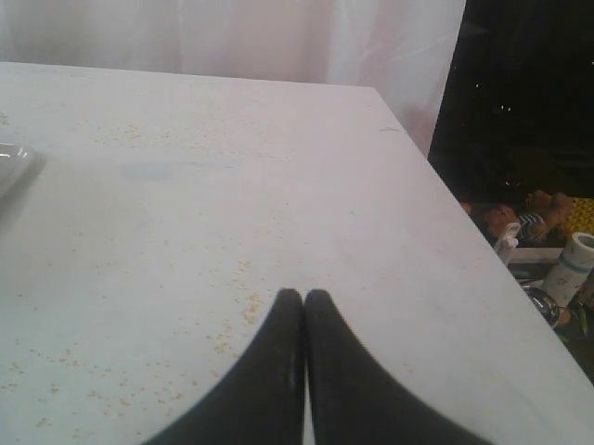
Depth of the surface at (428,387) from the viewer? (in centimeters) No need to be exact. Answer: 29 centimeters or so.
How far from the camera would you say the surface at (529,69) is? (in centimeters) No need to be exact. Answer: 212 centimeters from the camera.
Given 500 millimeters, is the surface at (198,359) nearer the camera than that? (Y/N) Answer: Y.
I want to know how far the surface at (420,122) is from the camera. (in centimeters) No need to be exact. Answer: Approximately 80 centimeters.
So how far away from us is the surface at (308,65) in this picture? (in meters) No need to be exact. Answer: It's roughly 0.74 meters from the lens.
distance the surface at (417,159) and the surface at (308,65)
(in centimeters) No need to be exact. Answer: They're about 28 centimeters apart.
